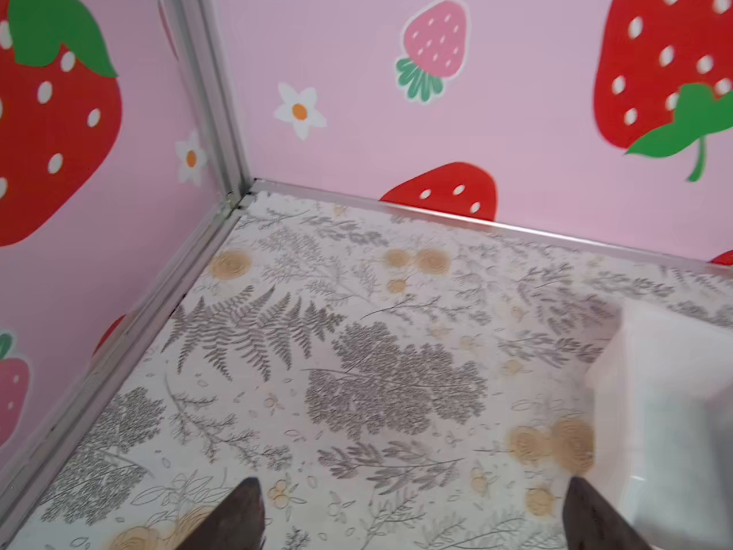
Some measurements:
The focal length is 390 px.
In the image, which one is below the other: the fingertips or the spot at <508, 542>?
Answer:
In the image, the spot at <508, 542> is below the fingertips.
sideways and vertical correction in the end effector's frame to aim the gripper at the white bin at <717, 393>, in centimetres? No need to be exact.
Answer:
To line the gripper up with the white bin at <717, 393> in its own frame, it should move 26 cm right and 15 cm down.
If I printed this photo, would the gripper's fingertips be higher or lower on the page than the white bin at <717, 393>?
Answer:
The gripper's fingertips are lower in the photo.
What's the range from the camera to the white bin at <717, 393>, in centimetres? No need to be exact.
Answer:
The white bin at <717, 393> sits 34 cm from the camera.
